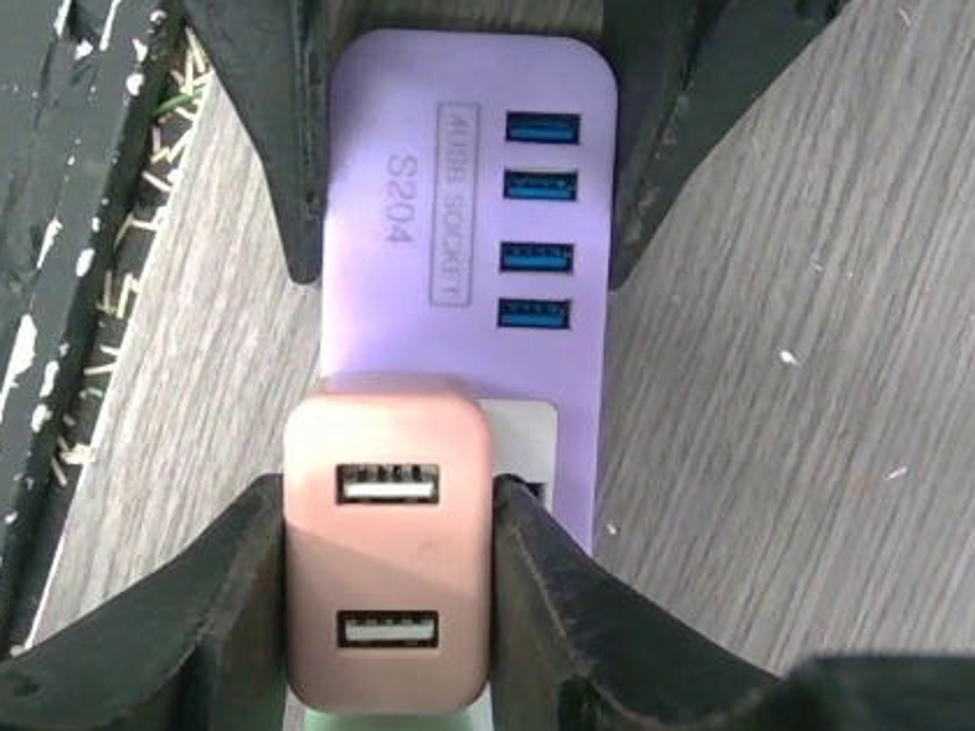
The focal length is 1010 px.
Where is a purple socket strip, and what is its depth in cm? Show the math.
Position in the image: (470, 112)
Endpoints: (322, 282), (608, 294)
Apparent size = √((608 - 322)² + (294 - 282)²) = 286 px
Physical size ≈ 4.8 cm
Distance = focal length · physical size / apparent size = 1010 · 4.8 / 286 = 17.0 cm
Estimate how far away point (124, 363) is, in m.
0.204
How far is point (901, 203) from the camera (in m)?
0.197
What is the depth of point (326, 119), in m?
0.154
